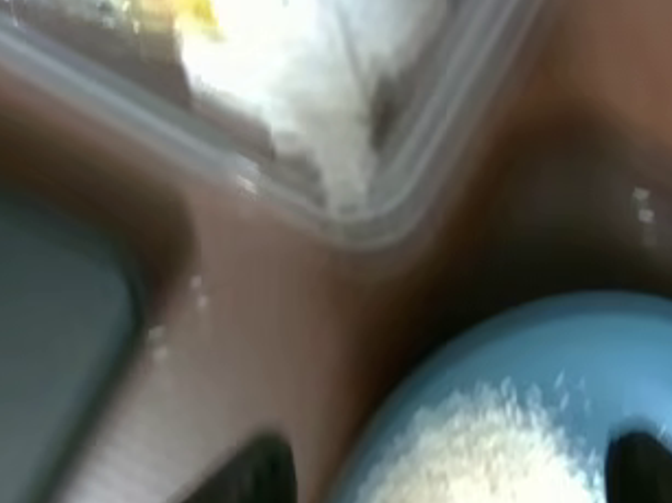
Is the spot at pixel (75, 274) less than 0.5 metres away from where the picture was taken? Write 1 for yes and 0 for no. 1
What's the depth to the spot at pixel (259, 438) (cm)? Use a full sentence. In this image, the depth of the spot at pixel (259, 438) is roughly 26.8 centimetres.
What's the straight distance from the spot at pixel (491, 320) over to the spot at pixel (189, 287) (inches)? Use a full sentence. The segment joining the spot at pixel (491, 320) and the spot at pixel (189, 287) has a length of 4.6 inches.
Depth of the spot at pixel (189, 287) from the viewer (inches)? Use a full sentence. Relative to the camera, the spot at pixel (189, 287) sits at a depth of 10.6 inches.
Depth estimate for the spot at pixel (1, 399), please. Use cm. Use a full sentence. Relative to the camera, the spot at pixel (1, 399) sits at a depth of 26.0 centimetres.
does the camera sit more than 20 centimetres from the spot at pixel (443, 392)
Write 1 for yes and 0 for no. 1
